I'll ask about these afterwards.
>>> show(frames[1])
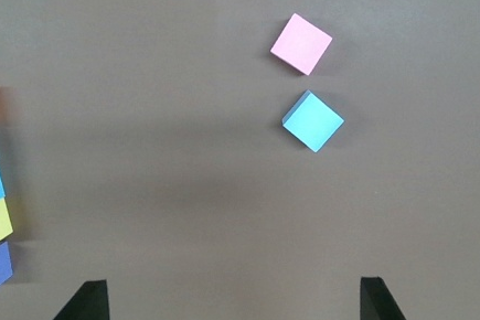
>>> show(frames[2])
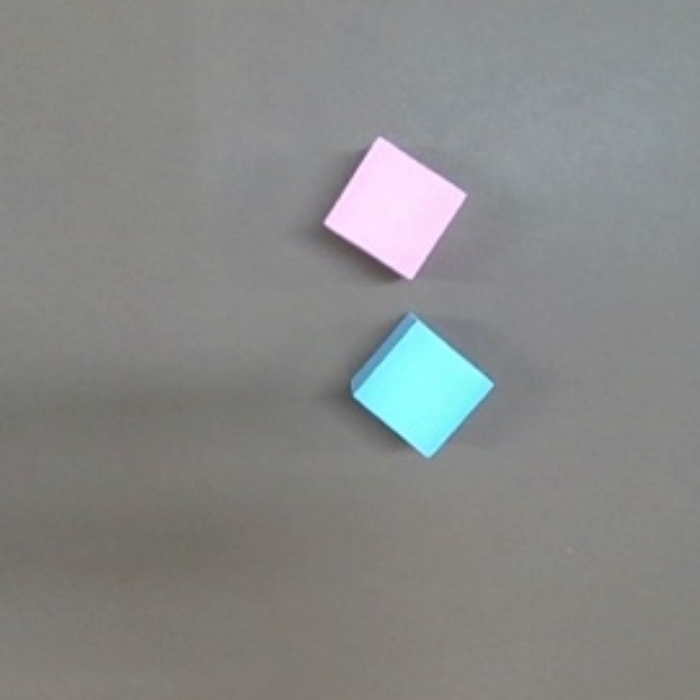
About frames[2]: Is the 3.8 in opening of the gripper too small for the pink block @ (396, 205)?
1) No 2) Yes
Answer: 1
